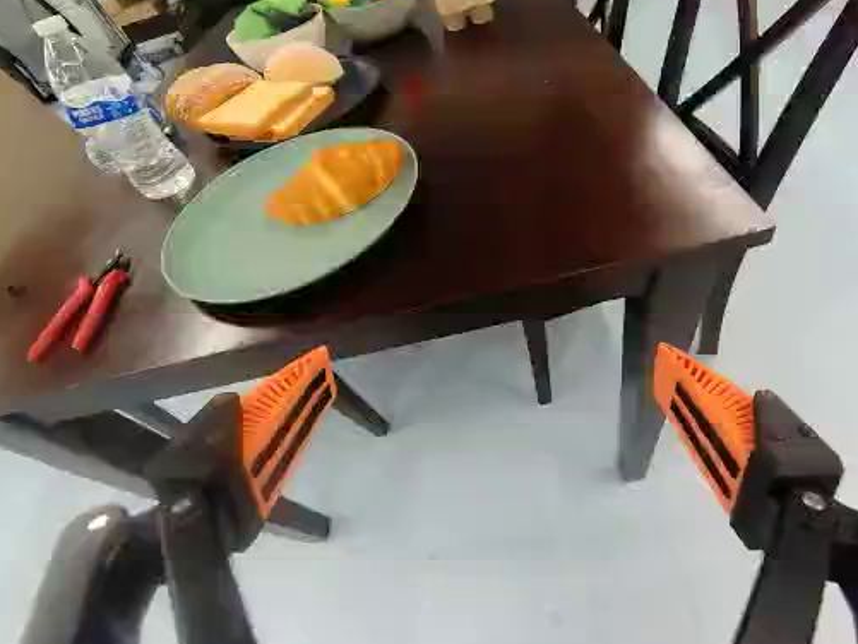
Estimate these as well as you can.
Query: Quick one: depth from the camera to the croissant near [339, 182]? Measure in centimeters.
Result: 36.5 cm
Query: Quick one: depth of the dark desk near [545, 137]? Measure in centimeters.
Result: 41.6 cm
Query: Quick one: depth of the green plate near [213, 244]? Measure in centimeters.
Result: 38.0 cm
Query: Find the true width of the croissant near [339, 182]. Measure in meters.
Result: 0.059 m
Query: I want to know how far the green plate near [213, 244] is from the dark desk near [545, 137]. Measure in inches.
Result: 13.2 in
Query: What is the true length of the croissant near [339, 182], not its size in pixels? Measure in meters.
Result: 0.135 m
